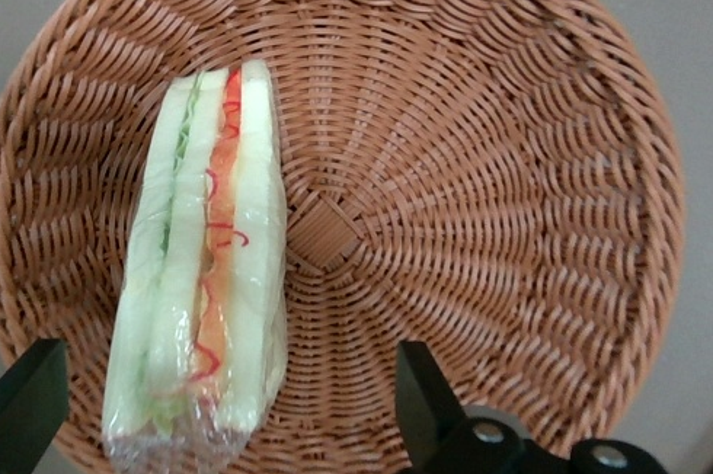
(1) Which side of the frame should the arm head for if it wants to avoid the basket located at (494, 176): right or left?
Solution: Left.
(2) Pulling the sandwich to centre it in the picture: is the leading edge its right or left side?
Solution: Right.
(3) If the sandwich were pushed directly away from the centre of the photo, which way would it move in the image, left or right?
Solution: Left.
